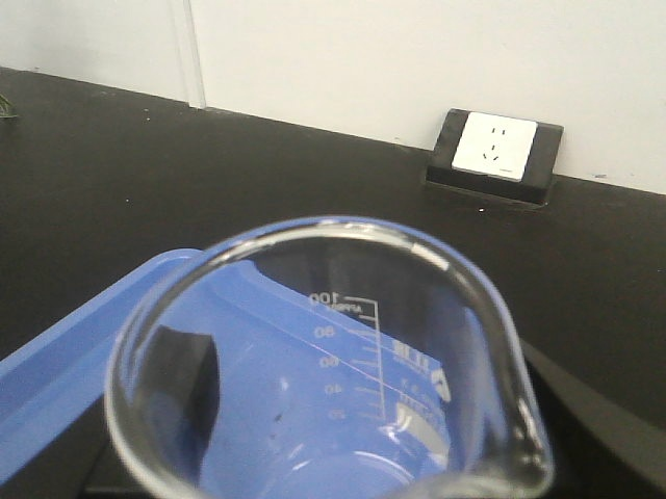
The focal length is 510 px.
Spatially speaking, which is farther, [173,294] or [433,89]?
[433,89]

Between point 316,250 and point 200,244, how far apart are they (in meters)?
0.473

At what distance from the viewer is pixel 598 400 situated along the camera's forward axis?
89mm

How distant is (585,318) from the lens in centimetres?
47.4

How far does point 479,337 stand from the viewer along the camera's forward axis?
0.097 m

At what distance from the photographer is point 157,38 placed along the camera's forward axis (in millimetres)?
871

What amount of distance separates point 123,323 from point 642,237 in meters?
0.544

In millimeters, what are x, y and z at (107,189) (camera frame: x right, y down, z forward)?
(-288, -56, 662)

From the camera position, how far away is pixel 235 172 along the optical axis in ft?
2.292

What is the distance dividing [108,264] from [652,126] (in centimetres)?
63.6

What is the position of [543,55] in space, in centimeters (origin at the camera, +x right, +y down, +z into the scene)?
(25.5, -21.5, 62.6)

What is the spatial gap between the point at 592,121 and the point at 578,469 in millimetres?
650

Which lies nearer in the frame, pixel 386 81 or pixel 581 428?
pixel 581 428

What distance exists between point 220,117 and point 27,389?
0.549m

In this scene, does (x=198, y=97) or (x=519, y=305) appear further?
(x=198, y=97)

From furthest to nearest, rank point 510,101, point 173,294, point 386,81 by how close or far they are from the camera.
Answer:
point 386,81
point 510,101
point 173,294

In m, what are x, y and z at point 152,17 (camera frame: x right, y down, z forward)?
(-0.296, -0.356, 0.853)

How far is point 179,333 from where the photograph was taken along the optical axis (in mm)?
100

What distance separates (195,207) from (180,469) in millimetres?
563

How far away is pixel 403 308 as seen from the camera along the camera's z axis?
0.358ft

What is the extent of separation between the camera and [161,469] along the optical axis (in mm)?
79

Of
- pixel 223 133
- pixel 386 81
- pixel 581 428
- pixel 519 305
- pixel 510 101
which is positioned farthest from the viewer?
pixel 223 133

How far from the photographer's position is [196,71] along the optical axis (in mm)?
864
